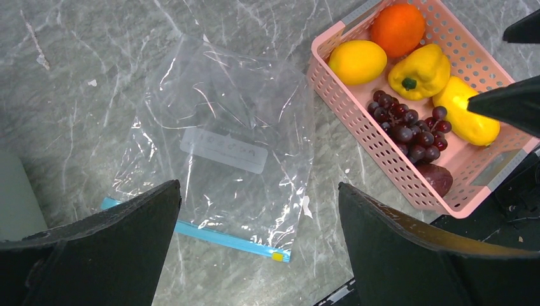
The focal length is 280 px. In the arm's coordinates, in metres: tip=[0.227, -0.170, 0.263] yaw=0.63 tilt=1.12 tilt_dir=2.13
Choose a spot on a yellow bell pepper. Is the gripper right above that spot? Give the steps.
Yellow bell pepper: pixel (419, 76)
Going straight down, the gripper lands at: (242, 206)
Error right in the picture ≈ 0.246 m
Error up in the picture ≈ 0.183 m
Picture right, in the arm's axes = (cos(yaw), sin(yaw)) = (cos(0.63), sin(0.63)) = (0.808, 0.589)
Picture up, in the arm's axes = (-sin(yaw), cos(yaw)) = (-0.589, 0.808)
Move = error right × picture right + error up × picture up = 0.246 × (0.808, 0.589) + 0.183 × (-0.589, 0.808) = (0.091, 0.293) m
Target = tip + move = (0.227, -0.170) + (0.091, 0.293) = (0.318, 0.123) m
Distance to move = √(0.091² + 0.293²) = 0.307 m
Lined up (within 0.02 m)? 0.307 ≥ 0.02, so no
